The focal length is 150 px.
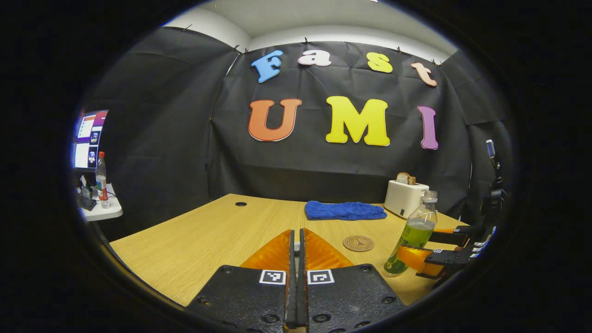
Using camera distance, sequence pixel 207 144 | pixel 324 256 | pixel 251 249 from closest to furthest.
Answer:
pixel 324 256, pixel 251 249, pixel 207 144

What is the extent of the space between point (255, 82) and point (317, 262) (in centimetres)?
109.2

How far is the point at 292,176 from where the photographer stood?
72.5 centimetres

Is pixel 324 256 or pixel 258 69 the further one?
pixel 258 69

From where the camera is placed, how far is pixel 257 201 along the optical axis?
664mm

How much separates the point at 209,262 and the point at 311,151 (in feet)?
2.143

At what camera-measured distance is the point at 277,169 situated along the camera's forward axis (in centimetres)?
73.7

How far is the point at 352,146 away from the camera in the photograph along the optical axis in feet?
2.242

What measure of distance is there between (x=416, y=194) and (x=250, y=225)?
0.604 meters

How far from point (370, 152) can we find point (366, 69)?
0.649 meters

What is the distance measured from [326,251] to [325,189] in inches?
24.16

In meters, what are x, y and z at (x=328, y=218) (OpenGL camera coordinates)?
(0.117, -0.206, -0.501)

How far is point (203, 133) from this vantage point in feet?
2.500

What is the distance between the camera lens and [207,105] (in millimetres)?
764

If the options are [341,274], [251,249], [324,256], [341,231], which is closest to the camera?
[341,274]

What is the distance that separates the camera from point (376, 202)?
66.9cm

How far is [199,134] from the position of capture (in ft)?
2.413

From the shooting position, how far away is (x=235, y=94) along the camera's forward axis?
824mm

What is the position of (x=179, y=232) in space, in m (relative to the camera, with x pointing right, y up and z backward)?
(-0.310, -0.194, -0.264)

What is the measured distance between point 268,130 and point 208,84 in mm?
613

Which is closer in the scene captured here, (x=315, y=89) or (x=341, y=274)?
(x=341, y=274)

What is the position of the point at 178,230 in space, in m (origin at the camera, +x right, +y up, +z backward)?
(-0.320, -0.192, -0.273)

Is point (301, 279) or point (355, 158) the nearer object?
point (301, 279)
